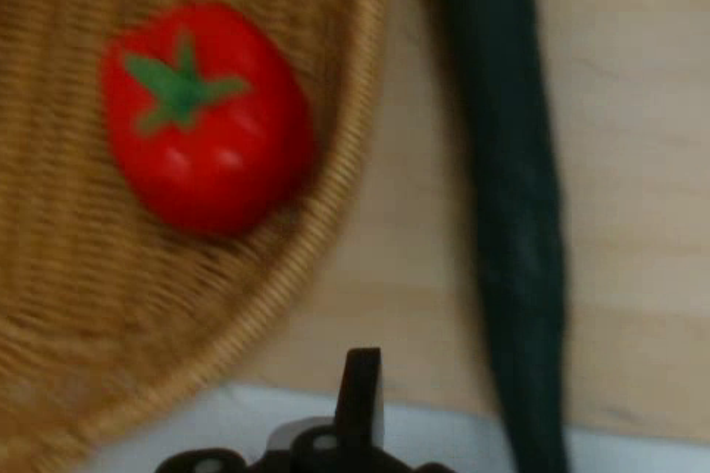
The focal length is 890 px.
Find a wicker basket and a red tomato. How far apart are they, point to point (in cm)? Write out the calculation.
Wicker basket: at (105, 315), depth ≈ 36.4 cm
Red tomato: at (210, 131), depth ≈ 30.6 cm
Offset across the image ≈ 8.7 cm
Depth offset = 36.4 - 30.6 = 5.8 cm
Total distance = √(offset across the image² + depth offset²) = √(8.7² + 5.8²) = 10.5 cm
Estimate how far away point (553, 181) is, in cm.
32.8
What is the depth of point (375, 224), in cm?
35.9
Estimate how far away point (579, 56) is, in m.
0.364
